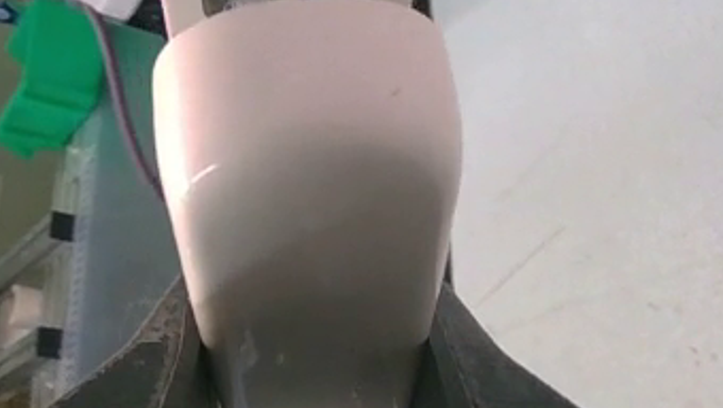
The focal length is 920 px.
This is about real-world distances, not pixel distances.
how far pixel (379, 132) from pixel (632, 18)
around 36.2cm

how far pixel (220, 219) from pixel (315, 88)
around 1.4cm

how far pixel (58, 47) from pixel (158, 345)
around 90.6cm

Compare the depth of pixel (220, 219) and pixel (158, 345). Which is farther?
pixel (158, 345)

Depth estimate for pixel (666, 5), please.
around 39.7cm

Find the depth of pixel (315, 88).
around 7.6cm

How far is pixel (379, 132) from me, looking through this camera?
around 7.6cm

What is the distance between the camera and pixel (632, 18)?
around 40.9cm

